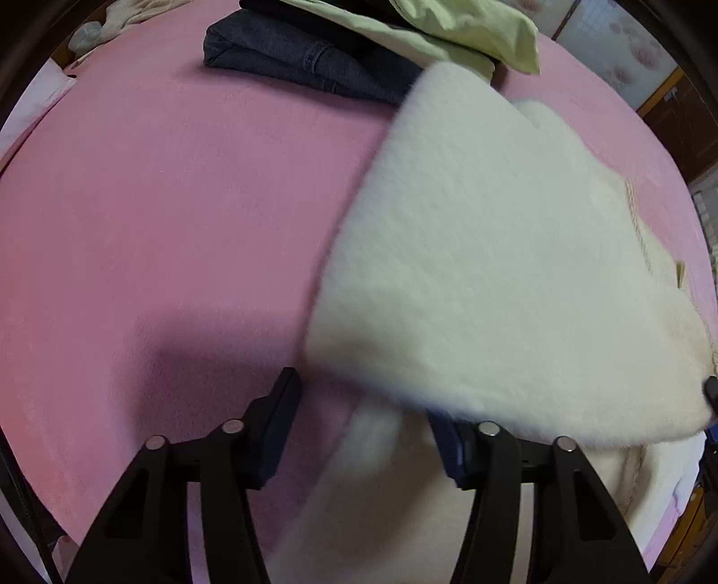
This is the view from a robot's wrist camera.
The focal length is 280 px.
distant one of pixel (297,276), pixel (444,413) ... Pixel (297,276)
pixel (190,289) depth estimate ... 0.10 meters
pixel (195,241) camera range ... 0.11 meters
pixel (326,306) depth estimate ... 0.11 meters
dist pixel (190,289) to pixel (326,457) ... 0.09 meters
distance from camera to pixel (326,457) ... 0.10 meters
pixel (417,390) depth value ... 0.09 meters
